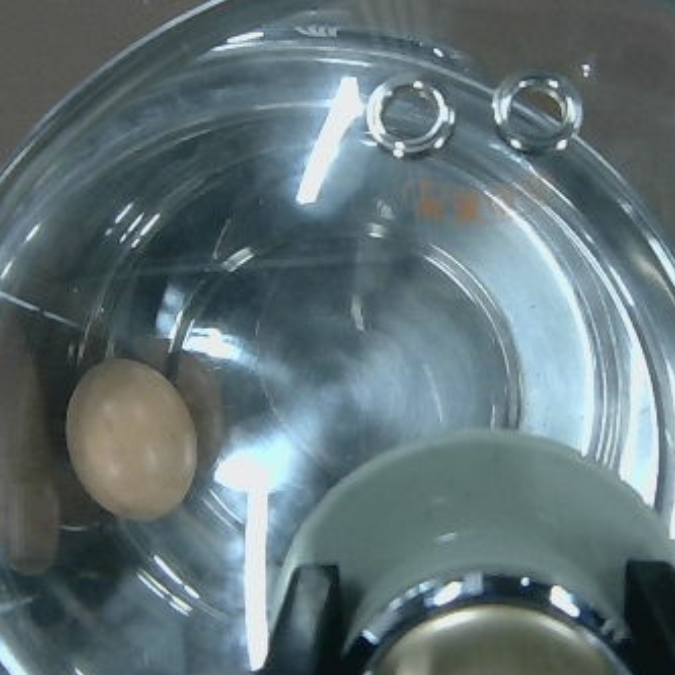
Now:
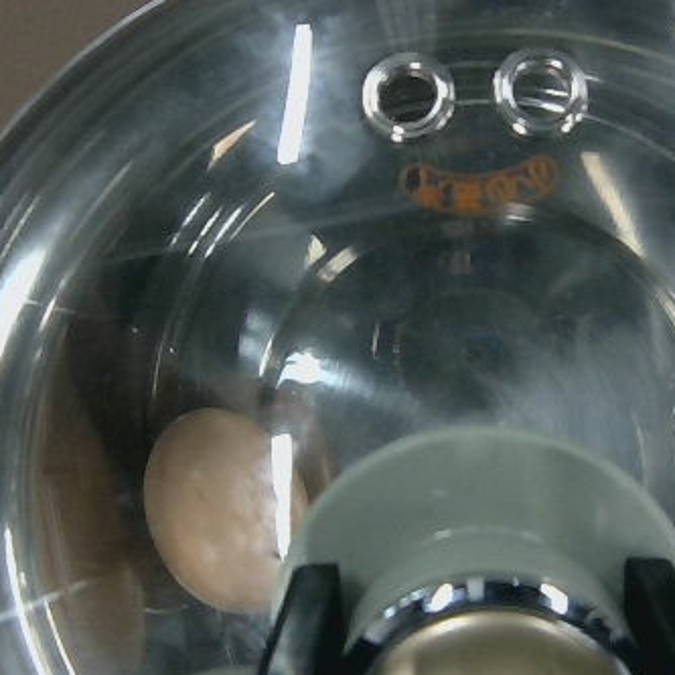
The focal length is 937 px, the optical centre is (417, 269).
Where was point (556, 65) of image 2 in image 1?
moved
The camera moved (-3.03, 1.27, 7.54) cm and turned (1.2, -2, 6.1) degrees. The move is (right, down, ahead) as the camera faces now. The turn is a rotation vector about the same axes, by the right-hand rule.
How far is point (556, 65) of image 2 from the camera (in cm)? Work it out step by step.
Match in image 1: it moved, so can't triangulate
Depth ≈ 20.3 cm
